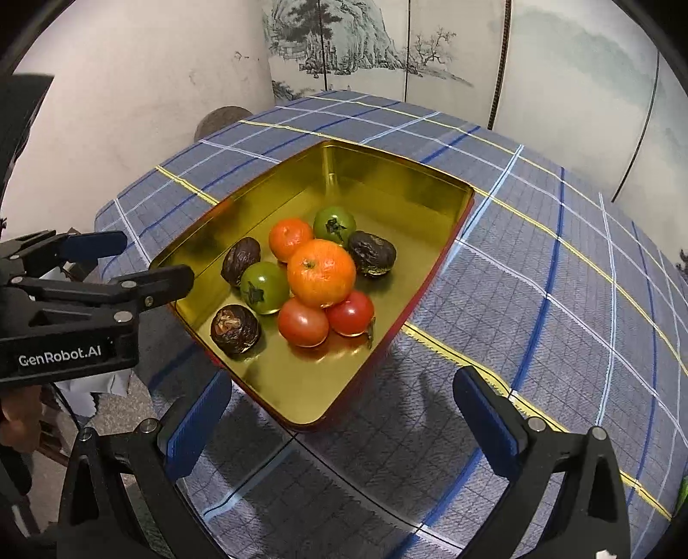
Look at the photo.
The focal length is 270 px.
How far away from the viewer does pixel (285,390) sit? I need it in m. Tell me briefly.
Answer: Pixel (285,390) appears at a camera distance of 0.16 metres.
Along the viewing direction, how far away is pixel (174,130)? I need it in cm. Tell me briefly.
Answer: Pixel (174,130) has a depth from the camera of 111 centimetres.
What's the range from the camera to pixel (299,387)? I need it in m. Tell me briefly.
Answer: In camera coordinates, pixel (299,387) has a depth of 0.16 metres.
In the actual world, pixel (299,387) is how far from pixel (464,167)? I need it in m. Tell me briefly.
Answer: The distance separating pixel (299,387) and pixel (464,167) is roughly 0.35 metres.
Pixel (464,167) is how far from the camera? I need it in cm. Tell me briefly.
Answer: From where the picture was taken, pixel (464,167) is about 32 centimetres away.
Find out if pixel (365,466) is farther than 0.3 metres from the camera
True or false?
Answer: False
